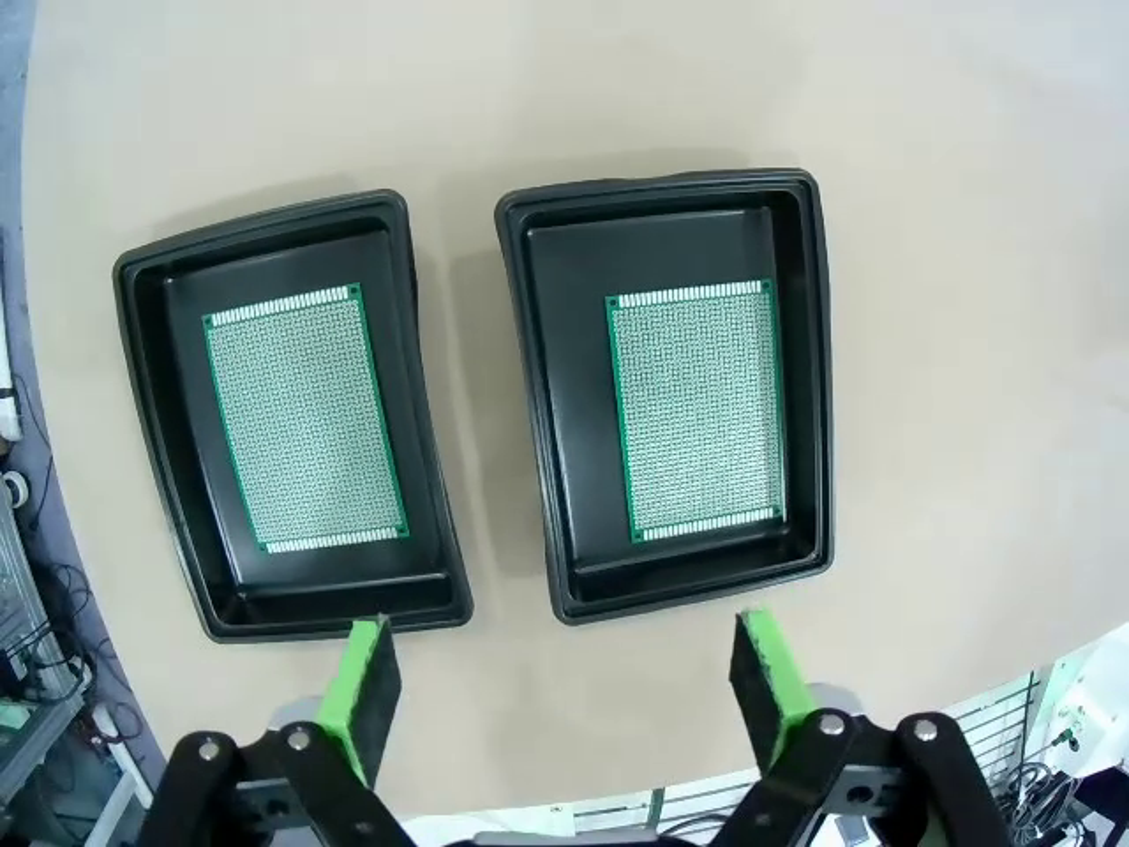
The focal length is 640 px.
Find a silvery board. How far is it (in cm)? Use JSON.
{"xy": [697, 412], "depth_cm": 29.5}
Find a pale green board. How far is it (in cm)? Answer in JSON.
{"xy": [302, 419], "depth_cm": 27.2}
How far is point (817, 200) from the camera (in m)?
0.247
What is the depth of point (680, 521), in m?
0.308
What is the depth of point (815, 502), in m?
0.288
